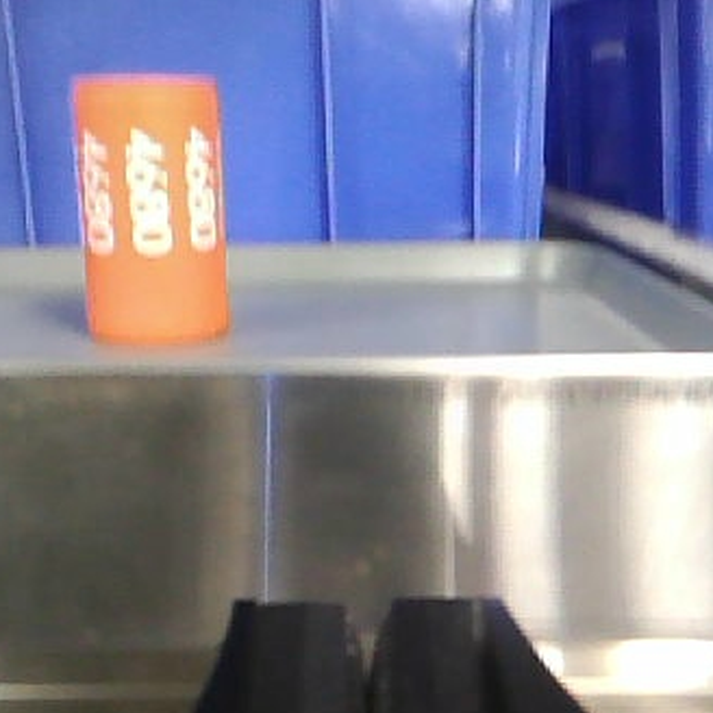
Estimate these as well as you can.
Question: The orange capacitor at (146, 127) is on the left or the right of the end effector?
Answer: left

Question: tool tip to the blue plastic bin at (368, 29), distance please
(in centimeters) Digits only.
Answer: 39.8

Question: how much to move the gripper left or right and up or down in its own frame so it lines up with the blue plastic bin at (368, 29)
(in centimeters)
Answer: right 0.9 and up 4.4

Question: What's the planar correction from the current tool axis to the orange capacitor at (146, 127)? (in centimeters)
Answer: left 6.1 and up 2.5

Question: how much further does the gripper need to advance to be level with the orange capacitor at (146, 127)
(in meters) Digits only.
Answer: 0.230

